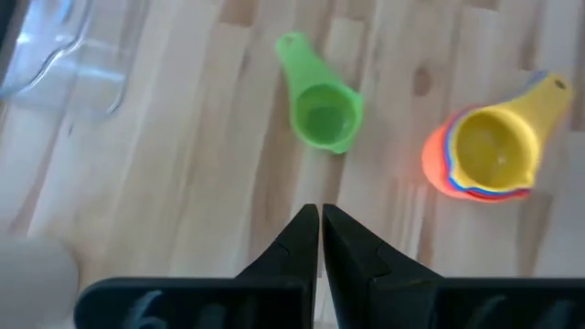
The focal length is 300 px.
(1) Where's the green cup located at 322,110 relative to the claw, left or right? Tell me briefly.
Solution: To line up with the green cup located at 322,110, the gripper must shift right.
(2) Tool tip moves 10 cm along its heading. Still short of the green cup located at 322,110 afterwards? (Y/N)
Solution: Y
